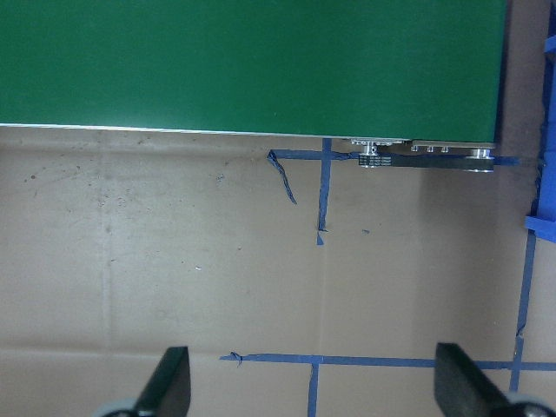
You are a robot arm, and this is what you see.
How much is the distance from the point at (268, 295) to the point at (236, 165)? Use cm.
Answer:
15.5 cm
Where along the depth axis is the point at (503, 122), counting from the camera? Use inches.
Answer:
17.4 in
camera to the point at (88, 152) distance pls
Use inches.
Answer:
17.8 in
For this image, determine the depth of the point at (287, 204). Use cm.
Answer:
45.7 cm
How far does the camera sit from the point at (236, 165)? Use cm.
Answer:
45.2 cm
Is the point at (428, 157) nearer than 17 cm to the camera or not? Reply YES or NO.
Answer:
NO
